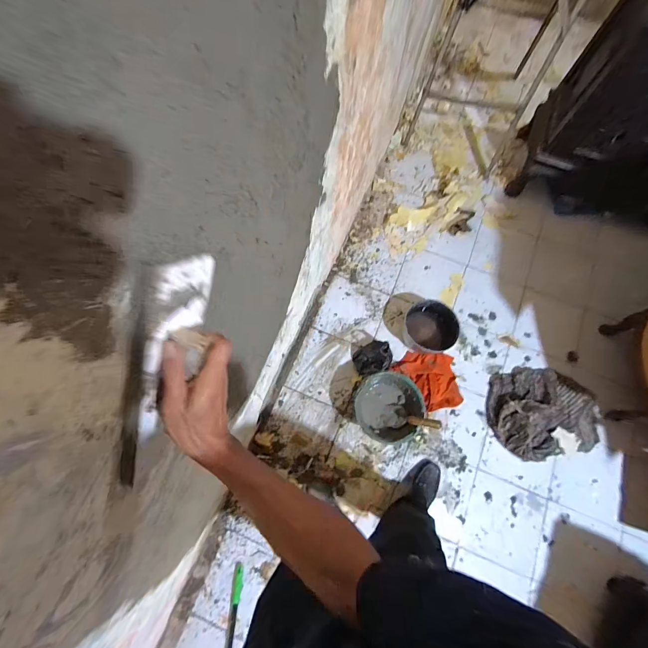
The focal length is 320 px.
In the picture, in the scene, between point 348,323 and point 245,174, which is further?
point 348,323

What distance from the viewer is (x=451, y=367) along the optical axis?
1.458 meters

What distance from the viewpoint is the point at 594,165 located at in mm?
1429

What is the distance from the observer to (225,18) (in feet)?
0.949

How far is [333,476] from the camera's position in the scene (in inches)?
51.67

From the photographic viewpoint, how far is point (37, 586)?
0.344 m

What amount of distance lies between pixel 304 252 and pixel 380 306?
75.8 centimetres

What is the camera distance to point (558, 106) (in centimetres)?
149.9

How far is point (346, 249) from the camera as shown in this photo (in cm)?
161.9

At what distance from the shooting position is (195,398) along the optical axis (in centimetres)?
36.2

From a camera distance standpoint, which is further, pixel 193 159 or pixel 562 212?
pixel 562 212

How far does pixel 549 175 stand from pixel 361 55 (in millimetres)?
1352

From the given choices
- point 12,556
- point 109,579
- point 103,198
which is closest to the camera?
point 103,198

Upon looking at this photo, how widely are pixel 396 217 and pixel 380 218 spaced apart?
0.082m

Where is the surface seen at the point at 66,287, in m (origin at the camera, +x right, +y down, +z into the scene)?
(-0.199, -0.028, 0.244)

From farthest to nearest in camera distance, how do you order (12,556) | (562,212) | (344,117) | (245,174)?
(562,212)
(344,117)
(245,174)
(12,556)

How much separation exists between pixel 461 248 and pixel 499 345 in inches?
20.54

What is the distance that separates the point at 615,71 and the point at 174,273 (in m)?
1.749

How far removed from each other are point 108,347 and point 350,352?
48.00 inches

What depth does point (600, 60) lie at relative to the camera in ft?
4.190

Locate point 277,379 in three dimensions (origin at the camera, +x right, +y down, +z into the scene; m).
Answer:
(-0.206, 0.248, 1.408)

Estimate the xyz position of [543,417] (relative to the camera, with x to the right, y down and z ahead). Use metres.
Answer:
(0.938, 0.400, 1.352)

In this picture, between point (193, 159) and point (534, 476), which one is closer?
point (193, 159)
